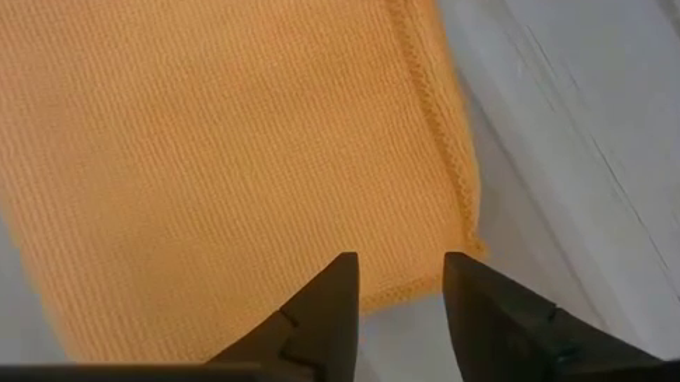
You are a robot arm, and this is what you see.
**Question:** Tell me how far into the scene pixel (181, 200) sits, measured from the camera. (Unit: m)
**Answer:** 0.15

**Question:** Give an estimate of the distance between pixel (59, 45) and pixel (433, 136). (Unit: m)
**Answer:** 0.12

**Question:** depth from camera for pixel (495, 49)
(Unit: m)
**Answer:** 0.15

**Question:** is pixel (208, 32) further away than 0.2 m from cam
Write 1 for yes and 0 for no.
**Answer:** 0

**Question:** Pixel (539, 329) — depth? (Unit: m)
**Answer:** 0.07

**Question:** So how far away from us is pixel (7, 288) in this picture? (Unit: m)
**Answer:** 0.15

**Question:** How far is pixel (59, 45) from where the picture was taken? (Unit: m)
**Answer:** 0.15

